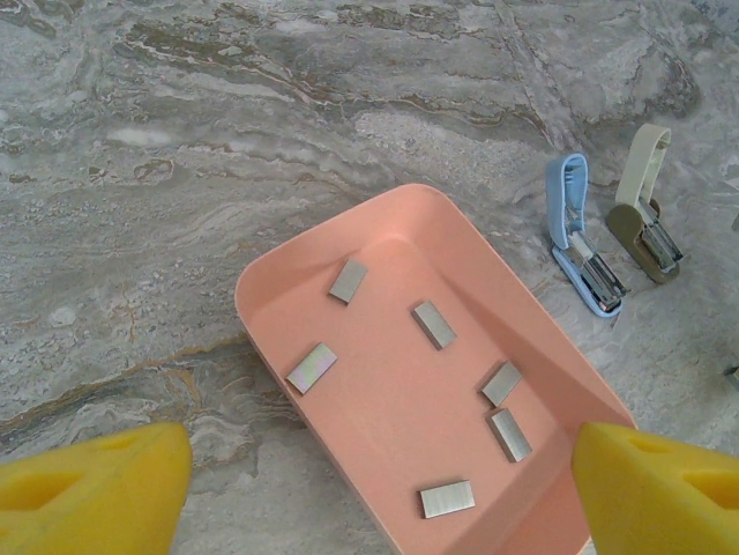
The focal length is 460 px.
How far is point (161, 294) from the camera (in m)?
0.229
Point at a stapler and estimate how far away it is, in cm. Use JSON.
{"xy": [635, 224], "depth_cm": 32.5}
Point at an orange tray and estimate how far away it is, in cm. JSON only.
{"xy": [396, 413], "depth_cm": 23.5}
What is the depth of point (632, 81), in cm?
44.5
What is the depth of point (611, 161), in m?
0.379
